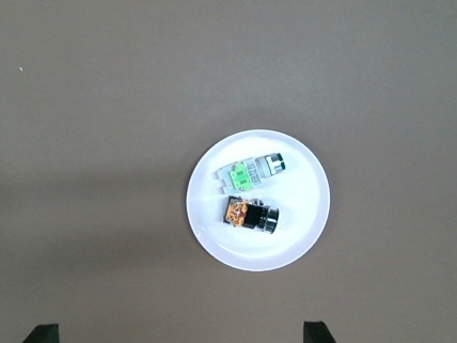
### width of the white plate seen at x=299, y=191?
Best guess: 185 millimetres.

